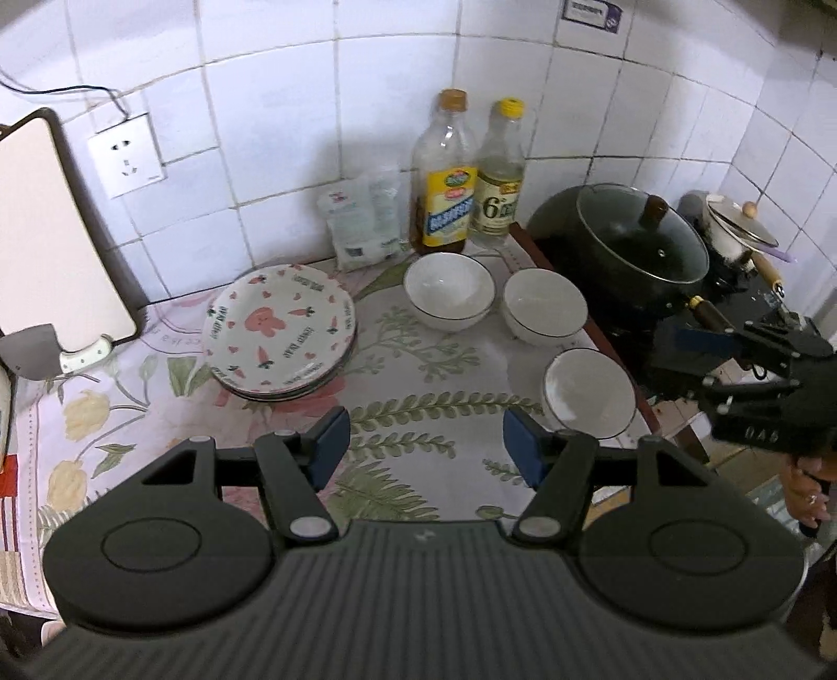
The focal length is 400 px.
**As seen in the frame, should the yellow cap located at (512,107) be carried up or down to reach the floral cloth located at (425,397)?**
Down

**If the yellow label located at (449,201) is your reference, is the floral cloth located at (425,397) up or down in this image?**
Down

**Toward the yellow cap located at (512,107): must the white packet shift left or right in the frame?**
Right

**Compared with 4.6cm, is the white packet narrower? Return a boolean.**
False

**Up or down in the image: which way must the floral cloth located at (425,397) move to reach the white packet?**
Up

